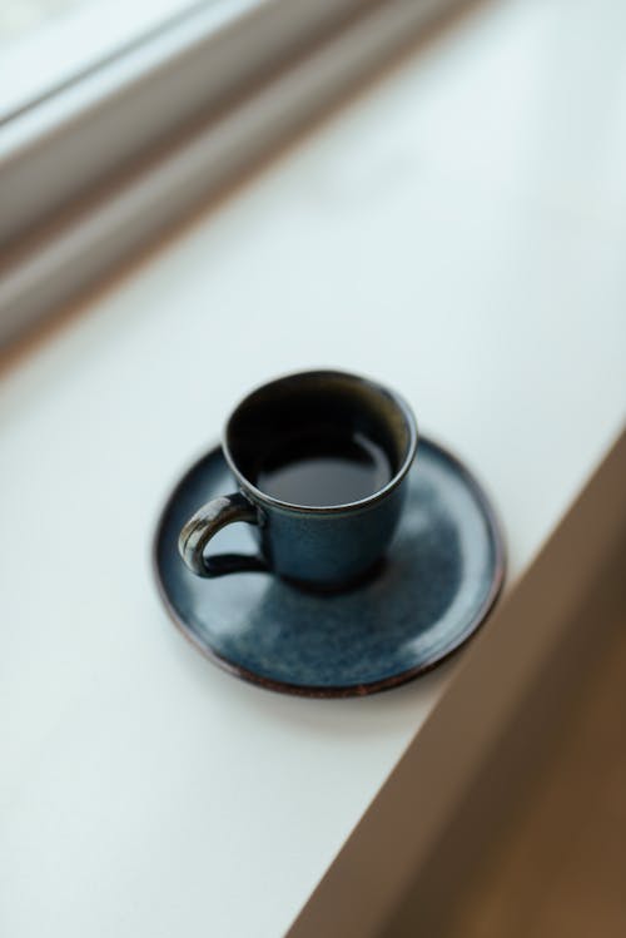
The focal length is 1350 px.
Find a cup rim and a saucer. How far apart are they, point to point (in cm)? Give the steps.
Cup rim: at (342, 506), depth ≈ 50.2 cm
Saucer: at (354, 620), depth ≈ 54.7 cm
Gap in the image plane ≈ 4.8 cm
Depth gap = 54.7 - 50.2 = 4.5 cm
Distance = √(gap in the image plane² + depth gap²) = √(4.8² + 4.5²) = 6.6 cm
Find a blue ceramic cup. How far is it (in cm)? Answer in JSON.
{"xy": [309, 479], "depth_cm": 55.4}
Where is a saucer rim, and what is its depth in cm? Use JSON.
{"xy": [344, 686], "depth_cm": 52.5}
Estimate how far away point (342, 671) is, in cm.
53.1
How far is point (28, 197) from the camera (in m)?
0.678
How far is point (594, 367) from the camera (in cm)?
65.5
